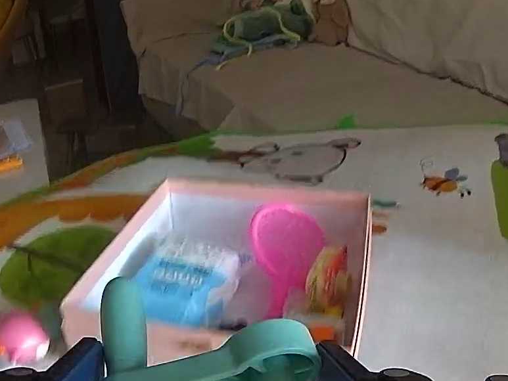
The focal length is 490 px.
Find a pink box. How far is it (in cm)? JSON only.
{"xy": [363, 248], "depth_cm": 35.8}
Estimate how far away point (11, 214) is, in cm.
64.7
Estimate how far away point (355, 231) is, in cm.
42.0
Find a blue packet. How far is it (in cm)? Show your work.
Position in the image: (194, 278)
Endpoints: (136, 273), (234, 294)
Size in the image = √((234 − 136)² + (294 − 273)²) = 100 px
Real size ≈ 7.9 cm
Distance from the camera = focal length × real size ÷ size in the image = 490 × 7.9 ÷ 100 = 38.7 cm
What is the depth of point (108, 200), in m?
0.59
